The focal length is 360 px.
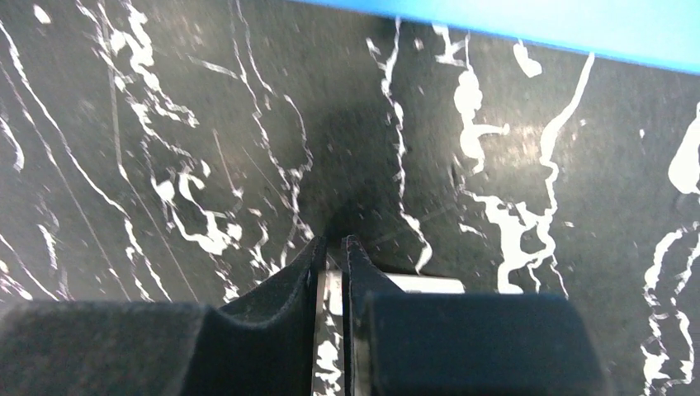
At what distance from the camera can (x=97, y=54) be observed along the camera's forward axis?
0.425 feet

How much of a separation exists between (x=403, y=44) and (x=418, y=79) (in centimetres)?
1.2

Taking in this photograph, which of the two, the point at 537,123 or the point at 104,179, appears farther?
the point at 104,179

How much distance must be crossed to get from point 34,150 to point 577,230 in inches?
8.94

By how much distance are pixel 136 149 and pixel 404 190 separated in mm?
110

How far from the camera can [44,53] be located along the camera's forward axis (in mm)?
132

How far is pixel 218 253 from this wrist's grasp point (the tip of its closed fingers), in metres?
0.057

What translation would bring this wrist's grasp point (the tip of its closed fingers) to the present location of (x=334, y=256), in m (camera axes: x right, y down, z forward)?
(0.001, 0.007, 0.007)

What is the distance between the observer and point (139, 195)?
0.516ft

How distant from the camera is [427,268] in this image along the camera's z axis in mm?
152

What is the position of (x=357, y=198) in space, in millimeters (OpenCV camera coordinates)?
(3, -1, 141)

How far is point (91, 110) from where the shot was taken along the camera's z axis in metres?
0.141

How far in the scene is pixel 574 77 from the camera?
0.360 ft

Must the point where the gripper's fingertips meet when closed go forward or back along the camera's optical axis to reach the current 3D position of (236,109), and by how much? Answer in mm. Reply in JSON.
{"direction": "back", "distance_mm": 18}

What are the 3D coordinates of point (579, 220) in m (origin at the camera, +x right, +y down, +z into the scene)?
(0.085, 0.007, 0.132)

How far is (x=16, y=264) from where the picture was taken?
0.630 ft

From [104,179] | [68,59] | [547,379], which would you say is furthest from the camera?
[104,179]

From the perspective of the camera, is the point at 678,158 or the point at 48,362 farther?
the point at 678,158

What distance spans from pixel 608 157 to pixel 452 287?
0.075 metres

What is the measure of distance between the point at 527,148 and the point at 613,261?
0.060 m

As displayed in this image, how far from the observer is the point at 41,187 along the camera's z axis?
0.164 m

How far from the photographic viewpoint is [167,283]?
0.181 metres

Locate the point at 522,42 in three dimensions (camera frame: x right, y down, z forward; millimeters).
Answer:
(52, -48, 108)

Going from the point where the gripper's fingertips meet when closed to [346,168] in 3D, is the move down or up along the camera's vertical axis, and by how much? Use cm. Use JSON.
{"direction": "up", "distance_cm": 3.0}

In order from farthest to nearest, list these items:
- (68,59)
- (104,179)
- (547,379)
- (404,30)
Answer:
1. (104,179)
2. (68,59)
3. (404,30)
4. (547,379)

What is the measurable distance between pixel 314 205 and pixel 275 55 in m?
0.058

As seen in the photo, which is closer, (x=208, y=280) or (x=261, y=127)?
(x=261, y=127)
